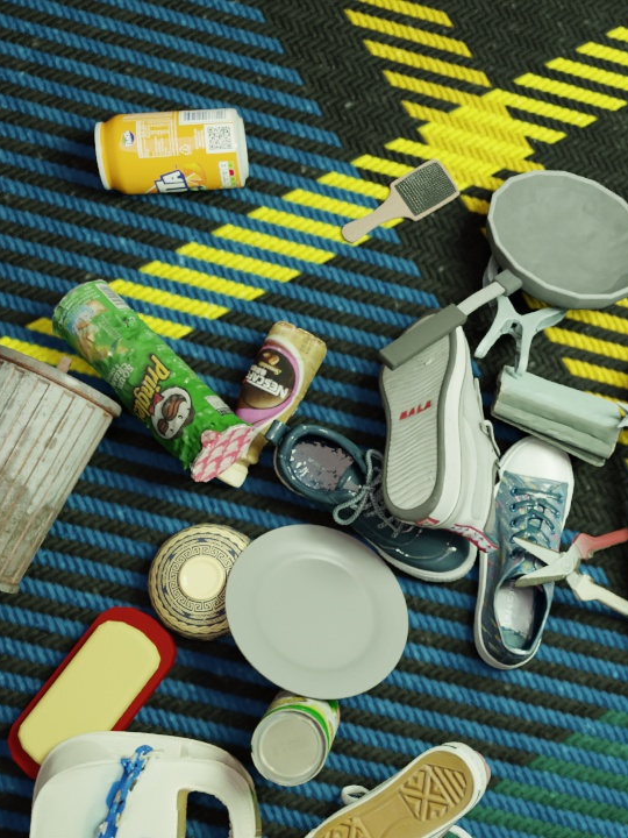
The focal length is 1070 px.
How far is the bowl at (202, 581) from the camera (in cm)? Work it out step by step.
Opposite edges: (209, 523), (182, 636)
Real size across the view ~ 11.0 cm
Size in pixels = sqrt((209 - 182)**2 + (636 - 523)**2) = 116 px
Depth = focal length * real size / size in pixels = 1070 * 11.0 / 116 = 101.5 cm
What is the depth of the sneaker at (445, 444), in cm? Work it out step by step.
Opposite edges: (458, 310), (465, 538)
Real size across the view ~ 22.3 cm
Size in pixels = sqrt((465 - 458)**2 + (538 - 310)**2) = 228 px
Depth = focal length * real size / size in pixels = 1070 * 22.3 / 228 = 104.7 cm
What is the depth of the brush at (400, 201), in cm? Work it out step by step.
Opposite edges: (343, 237), (450, 174)
Real size across the view ~ 13.1 cm
Size in pixels = sqrt((450 - 343)**2 + (237 - 174)**2) = 124 px
Depth = focal length * real size / size in pixels = 1070 * 13.1 / 124 = 113.0 cm
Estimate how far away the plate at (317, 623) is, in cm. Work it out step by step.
Opposite edges: (225, 612), (407, 612)
Real size across the view ~ 17.2 cm
Size in pixels = 407 - 225 = 182 px
Depth = focal length * real size / size in pixels = 1070 * 17.2 / 182 = 101.1 cm
